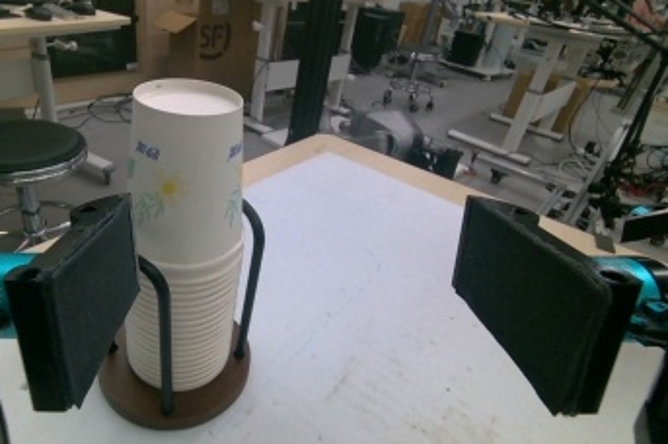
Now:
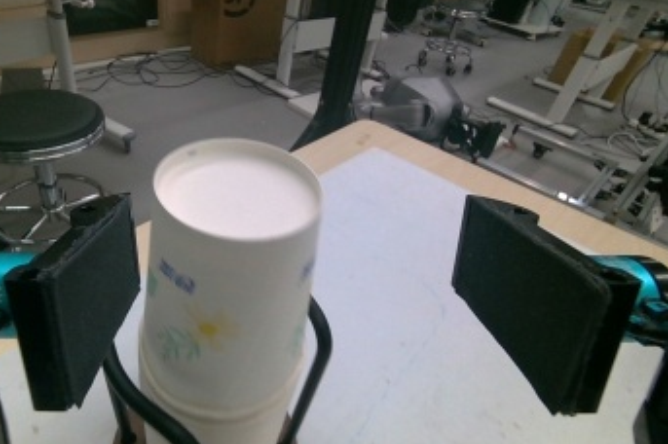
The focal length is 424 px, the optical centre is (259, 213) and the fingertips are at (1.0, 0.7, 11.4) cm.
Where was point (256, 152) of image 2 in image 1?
[205, 90]
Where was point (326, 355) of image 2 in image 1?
[260, 249]
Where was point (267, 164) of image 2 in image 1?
[210, 99]
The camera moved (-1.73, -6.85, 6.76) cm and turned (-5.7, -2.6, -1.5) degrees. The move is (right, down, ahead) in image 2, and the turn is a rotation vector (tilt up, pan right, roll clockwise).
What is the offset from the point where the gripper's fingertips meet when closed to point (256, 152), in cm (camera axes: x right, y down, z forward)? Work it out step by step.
In image 1: (205, 90)
Lens distortion: small
Corrected for the turn = (205, 90) rotated by (5.7, 2.6, 1.5) degrees = (227, 42)
Parallax in y = 42 − 152 = -110 px
Pixels from centre = 42 − 213 = -171 px
Depth = (focal length × move down − pixels from centre × move ahead) ÷ parallax = (424 × (-6.85) − (-171) × 6.76) ÷ (-110) = (-2904.4 − (-1155.96)) ÷ (-110) = -1748.44 ÷ (-110) = 15.9 cm
Right of the camera = (x − centre x) × depth ÷ focal length = (256 − 259) × 15.9 ÷ 424 = -0.1 cm
Down from the camera = (y − centre y) × depth ÷ focal length = (152 − 213) × 15.9 ÷ 424 = -2.3 cm
Offset = (right, down, depth) − fingertips = (-0.1, -2.3, 15.9) − (1.0, 0.7, 11.4) = (-1.1, -3.0, 4.5) cm
Between the fingers? no
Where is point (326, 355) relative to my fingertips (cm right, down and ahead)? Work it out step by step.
In image 1: (260, 249)
Lens distortion: small
Corrected for the turn = (260, 249) rotated by (5.7, 2.6, 1.5) degrees = (279, 207)
Parallax in y = 207 − 355 = -148 px
Pixels from centre = 207 − 213 = -6 px
Depth = (focal length × move down − pixels from centre × move ahead) ÷ parallax = (424 × (-6.85) − (-6) × 6.76) ÷ (-148) = (-2904.4 − (-40.56)) ÷ (-148) = -2863.84 ÷ (-148) = 19.4 cm
Right of the camera = (x − centre x) × depth ÷ focal length = (326 − 259) × 19.4 ÷ 424 = 3.1 cm
Down from the camera = (y − centre y) × depth ÷ focal length = (355 − 213) × 19.4 ÷ 424 = 6.5 cm
Offset = (right, down, depth) − fingertips = (3.1, 6.5, 19.4) − (1.0, 0.7, 11.4) = (2.1, 5.8, 8.0) cm
Between the fingers? no
